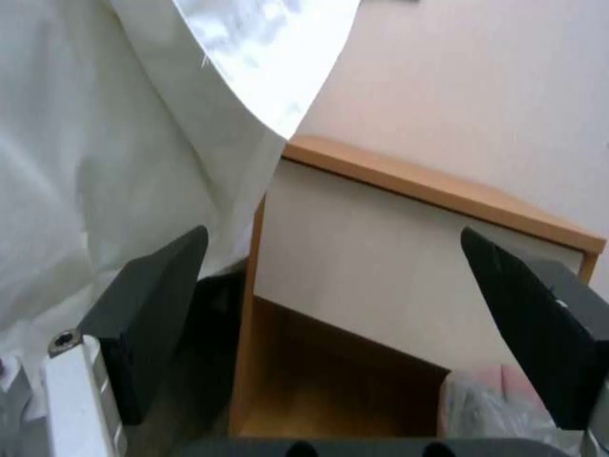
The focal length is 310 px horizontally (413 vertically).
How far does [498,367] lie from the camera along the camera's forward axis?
36.5 centimetres

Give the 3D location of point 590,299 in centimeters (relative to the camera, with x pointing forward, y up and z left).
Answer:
(7.9, -1.4, -7.4)

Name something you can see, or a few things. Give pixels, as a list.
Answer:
- bag (488, 400)

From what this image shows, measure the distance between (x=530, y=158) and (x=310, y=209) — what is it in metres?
0.50

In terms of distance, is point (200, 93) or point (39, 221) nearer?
point (39, 221)

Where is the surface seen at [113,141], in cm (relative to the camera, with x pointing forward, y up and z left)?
(18.5, 3.9, 11.5)

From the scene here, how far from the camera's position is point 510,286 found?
9.5cm

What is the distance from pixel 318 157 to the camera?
362mm

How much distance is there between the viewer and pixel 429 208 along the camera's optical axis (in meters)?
0.35

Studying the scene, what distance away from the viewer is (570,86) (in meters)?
0.57

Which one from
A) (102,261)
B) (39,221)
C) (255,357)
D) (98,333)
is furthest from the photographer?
(255,357)

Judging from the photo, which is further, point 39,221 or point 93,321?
point 39,221

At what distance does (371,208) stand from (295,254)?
0.347 feet

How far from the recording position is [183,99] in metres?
0.20

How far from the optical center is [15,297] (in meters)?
0.15

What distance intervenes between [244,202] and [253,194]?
0.01 metres

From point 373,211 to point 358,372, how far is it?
426 millimetres

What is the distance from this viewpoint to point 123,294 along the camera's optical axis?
0.281ft
